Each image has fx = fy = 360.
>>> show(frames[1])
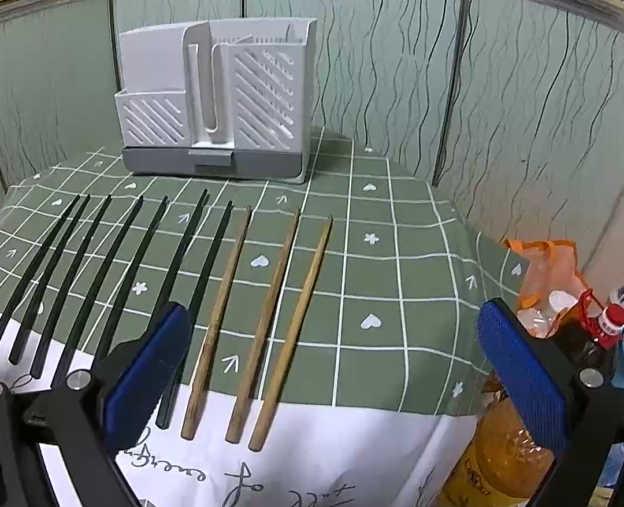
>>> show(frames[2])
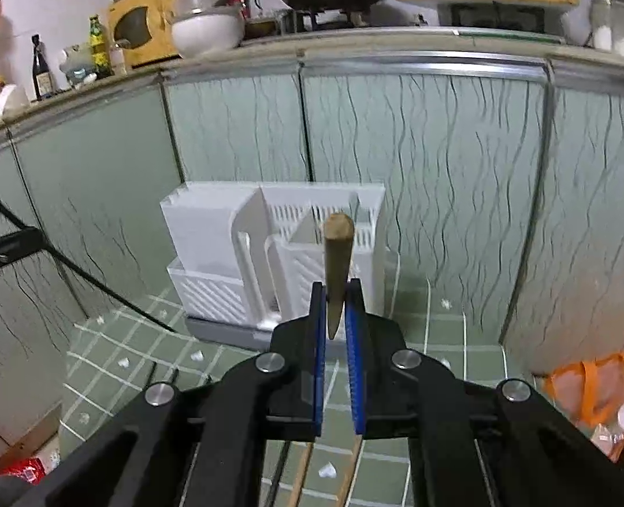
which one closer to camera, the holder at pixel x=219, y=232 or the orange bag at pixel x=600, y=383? the holder
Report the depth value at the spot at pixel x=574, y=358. around 60.1 centimetres
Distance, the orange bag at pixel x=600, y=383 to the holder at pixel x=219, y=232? around 68.0 centimetres
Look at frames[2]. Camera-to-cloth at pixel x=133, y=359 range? around 41.7 centimetres
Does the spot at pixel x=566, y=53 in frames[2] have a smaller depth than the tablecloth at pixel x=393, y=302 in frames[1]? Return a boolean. false
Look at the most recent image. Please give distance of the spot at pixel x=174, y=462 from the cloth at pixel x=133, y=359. around 42.4 centimetres
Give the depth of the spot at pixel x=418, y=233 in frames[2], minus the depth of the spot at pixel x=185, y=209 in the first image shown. 30.9 centimetres
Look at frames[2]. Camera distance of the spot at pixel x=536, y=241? around 53.0 centimetres
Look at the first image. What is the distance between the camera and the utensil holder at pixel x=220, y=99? around 35.4 centimetres
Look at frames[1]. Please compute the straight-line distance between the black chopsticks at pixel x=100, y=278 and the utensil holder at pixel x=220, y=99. around 22.4 centimetres
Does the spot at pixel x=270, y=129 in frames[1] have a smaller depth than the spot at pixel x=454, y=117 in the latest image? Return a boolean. true
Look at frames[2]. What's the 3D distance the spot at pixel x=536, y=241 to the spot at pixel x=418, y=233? around 23.1 centimetres
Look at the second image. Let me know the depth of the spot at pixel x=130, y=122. around 78.1 centimetres
